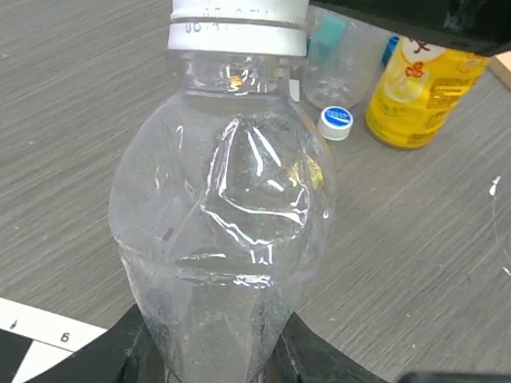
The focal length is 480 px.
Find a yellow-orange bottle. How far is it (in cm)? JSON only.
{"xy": [430, 75], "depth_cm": 37.3}
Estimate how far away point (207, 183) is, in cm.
9.7
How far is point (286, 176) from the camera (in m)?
0.10
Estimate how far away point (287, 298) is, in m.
0.10
